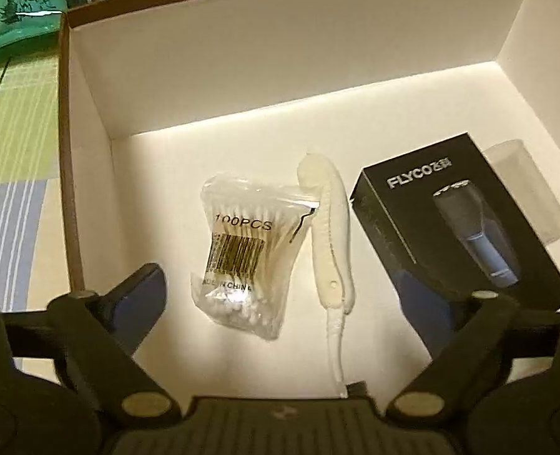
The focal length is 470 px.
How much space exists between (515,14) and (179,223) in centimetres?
30.2

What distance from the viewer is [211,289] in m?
0.234

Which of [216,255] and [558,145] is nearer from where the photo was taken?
[216,255]

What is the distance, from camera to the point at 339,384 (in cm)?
23.8

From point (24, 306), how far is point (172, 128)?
6.10 inches

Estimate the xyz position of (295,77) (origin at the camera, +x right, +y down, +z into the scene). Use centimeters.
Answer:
(1.1, -10.2, 30.5)

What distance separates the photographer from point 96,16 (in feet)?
0.706

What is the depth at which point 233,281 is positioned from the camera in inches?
9.24

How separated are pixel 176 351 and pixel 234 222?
0.078 meters

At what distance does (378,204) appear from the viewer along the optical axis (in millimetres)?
249

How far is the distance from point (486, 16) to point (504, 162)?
4.78 inches

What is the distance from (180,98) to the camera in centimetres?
28.8

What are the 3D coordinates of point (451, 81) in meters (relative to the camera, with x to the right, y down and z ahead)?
(0.139, -0.114, 0.343)

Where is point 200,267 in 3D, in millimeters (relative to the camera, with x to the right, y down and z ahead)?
(-46, 24, 267)

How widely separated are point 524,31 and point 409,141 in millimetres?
140

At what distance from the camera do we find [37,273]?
259mm

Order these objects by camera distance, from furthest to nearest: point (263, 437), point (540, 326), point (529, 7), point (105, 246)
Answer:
point (529, 7), point (105, 246), point (540, 326), point (263, 437)

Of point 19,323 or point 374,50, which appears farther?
point 374,50

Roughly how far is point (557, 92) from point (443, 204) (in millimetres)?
164

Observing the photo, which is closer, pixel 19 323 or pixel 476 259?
pixel 19 323

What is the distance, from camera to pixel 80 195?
17.9 centimetres

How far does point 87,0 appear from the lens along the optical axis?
330 millimetres

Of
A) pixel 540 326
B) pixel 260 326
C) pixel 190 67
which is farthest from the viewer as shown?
pixel 190 67
